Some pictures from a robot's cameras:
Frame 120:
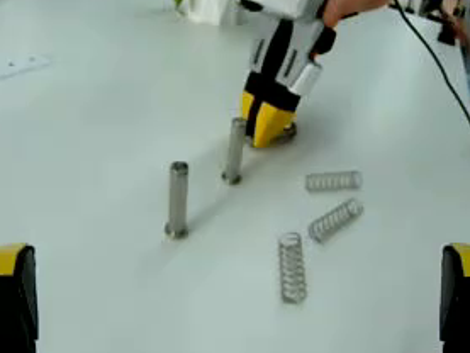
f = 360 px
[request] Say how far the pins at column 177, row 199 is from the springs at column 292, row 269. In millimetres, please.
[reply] 89
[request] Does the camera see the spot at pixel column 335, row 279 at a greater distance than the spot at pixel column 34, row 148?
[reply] No
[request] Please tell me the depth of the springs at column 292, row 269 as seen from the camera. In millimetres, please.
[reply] 236
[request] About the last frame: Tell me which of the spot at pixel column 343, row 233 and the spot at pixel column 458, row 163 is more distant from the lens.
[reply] spot at pixel column 458, row 163
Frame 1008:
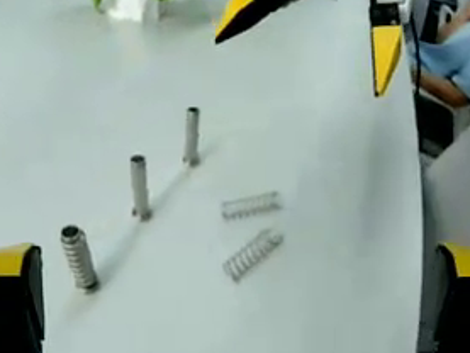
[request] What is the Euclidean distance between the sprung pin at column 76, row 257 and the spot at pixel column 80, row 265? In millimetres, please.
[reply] 10
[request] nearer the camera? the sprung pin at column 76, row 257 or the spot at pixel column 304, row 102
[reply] sprung pin at column 76, row 257
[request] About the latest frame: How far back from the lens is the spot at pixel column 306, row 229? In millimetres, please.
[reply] 295
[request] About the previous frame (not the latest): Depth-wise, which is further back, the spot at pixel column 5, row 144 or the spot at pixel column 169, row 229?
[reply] spot at pixel column 5, row 144
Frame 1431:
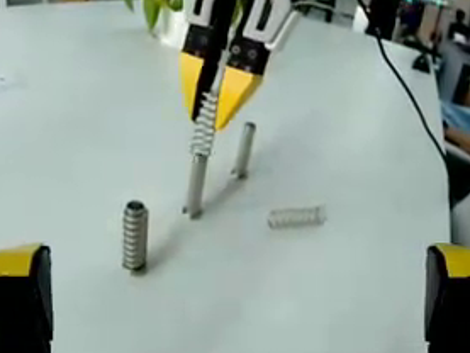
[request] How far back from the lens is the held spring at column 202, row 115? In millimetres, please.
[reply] 255
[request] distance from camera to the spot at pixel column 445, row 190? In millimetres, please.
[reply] 410
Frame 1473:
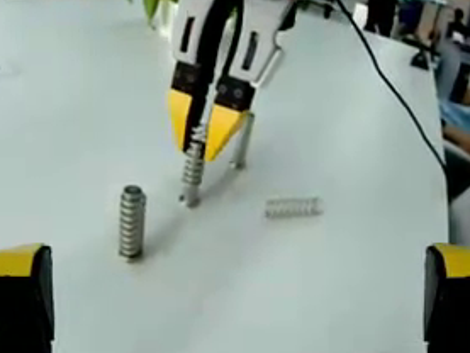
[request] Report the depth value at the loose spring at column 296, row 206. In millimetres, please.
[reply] 318
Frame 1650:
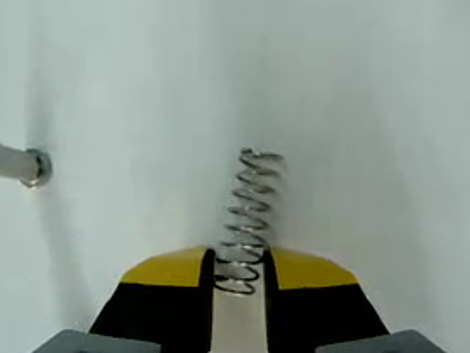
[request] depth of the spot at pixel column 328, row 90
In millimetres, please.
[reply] 136
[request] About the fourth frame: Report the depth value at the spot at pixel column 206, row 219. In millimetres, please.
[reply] 289
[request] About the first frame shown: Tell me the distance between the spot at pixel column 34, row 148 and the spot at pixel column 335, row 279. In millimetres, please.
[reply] 274
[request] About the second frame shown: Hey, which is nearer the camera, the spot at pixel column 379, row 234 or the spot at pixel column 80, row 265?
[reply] spot at pixel column 80, row 265
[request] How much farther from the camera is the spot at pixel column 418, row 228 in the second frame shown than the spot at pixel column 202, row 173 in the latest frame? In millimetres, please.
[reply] 168
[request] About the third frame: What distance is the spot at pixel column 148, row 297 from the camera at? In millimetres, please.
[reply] 223
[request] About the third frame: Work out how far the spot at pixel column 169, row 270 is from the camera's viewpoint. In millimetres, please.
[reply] 247
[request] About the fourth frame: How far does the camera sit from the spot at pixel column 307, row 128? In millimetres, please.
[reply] 481
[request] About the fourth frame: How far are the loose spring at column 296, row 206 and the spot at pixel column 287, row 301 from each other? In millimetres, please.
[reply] 104
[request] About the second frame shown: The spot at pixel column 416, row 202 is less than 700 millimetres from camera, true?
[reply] Yes
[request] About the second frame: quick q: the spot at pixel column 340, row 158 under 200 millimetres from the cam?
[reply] No
